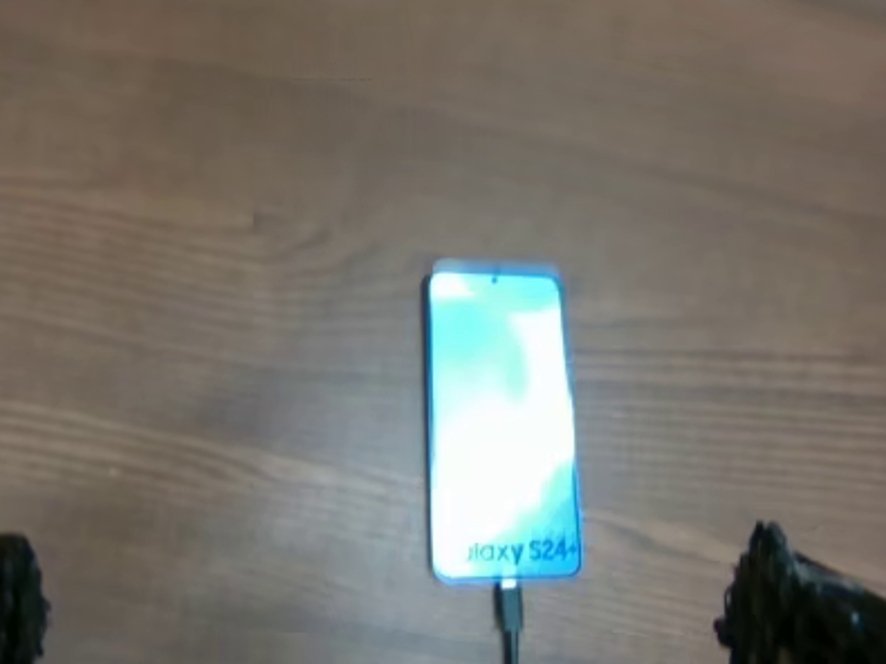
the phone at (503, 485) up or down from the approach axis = down
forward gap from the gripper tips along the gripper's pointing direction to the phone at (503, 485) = 219 mm
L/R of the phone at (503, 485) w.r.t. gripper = right
